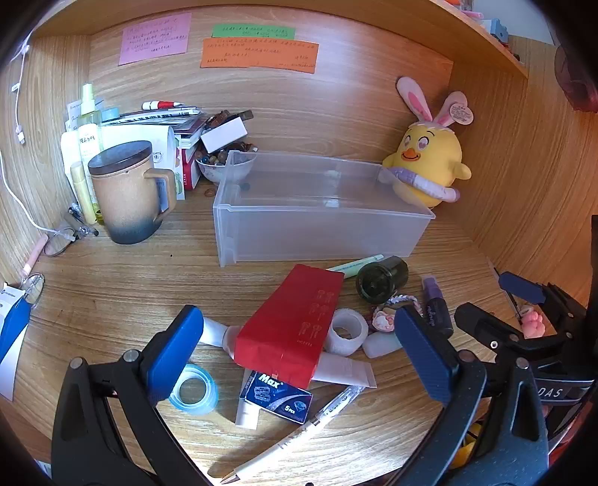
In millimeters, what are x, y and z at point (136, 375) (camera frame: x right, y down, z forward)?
(-55, 45, 53)

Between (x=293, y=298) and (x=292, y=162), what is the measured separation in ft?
0.744

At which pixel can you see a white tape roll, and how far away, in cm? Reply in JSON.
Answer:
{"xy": [345, 330], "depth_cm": 19.1}

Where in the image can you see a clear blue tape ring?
(193,388)

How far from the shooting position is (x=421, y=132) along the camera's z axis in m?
0.357

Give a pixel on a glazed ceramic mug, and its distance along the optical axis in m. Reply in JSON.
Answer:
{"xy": [128, 194], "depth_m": 0.203}

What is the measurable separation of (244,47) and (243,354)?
449 mm

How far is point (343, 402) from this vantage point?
137 millimetres

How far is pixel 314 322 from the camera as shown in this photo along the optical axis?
0.161m

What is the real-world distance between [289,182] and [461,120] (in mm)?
373

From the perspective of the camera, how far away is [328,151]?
1.489 ft

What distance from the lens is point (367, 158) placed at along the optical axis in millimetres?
478

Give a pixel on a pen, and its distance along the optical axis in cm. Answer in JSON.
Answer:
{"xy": [299, 430], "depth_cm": 12.0}

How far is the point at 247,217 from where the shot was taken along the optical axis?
0.209 m

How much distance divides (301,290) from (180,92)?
406mm

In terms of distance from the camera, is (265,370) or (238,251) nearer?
(265,370)

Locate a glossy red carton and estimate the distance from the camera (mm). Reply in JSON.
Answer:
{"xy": [291, 326], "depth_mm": 153}

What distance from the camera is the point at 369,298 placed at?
0.213m

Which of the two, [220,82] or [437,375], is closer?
[437,375]

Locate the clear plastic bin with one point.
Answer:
(317, 209)

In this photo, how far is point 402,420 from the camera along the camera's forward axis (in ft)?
0.436

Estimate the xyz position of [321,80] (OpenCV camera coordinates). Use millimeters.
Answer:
(43, -304, 354)

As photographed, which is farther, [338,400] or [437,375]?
[338,400]
